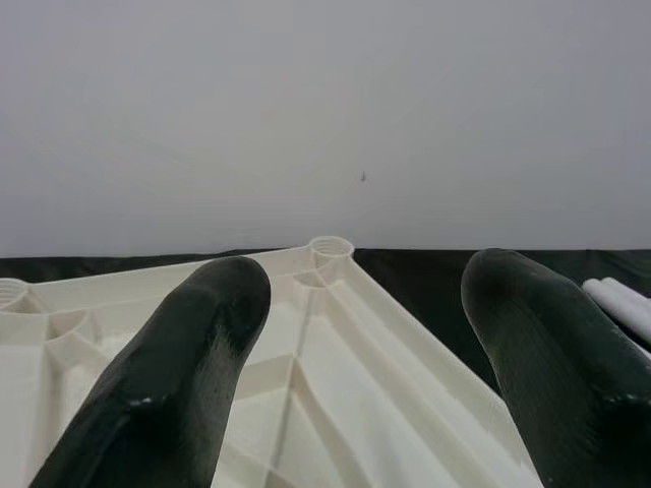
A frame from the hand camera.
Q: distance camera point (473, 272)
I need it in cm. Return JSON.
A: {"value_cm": 9.6}
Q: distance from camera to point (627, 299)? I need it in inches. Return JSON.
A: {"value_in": 19.3}
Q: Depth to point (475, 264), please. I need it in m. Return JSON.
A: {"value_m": 0.097}
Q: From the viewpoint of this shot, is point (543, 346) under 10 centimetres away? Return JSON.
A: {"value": true}
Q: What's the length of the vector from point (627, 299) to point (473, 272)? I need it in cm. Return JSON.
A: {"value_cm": 51.2}
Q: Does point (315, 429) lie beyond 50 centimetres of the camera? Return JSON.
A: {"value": false}
